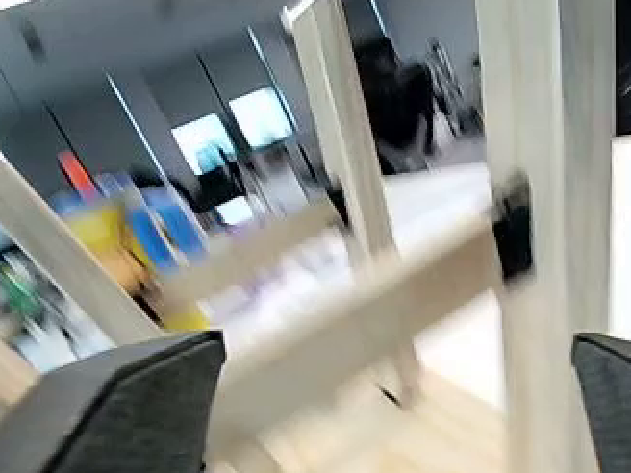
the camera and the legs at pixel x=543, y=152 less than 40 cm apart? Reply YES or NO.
YES.
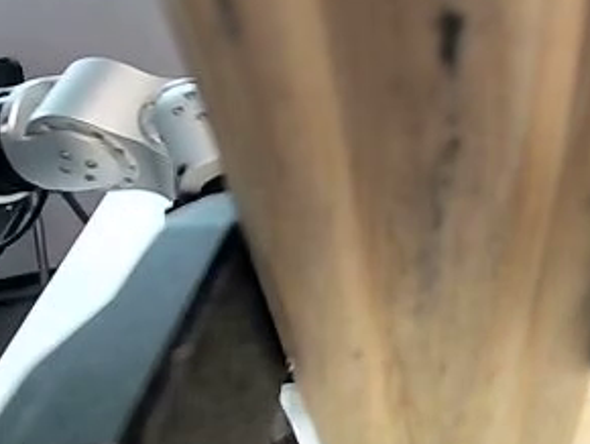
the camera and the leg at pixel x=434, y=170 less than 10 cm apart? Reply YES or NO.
YES.
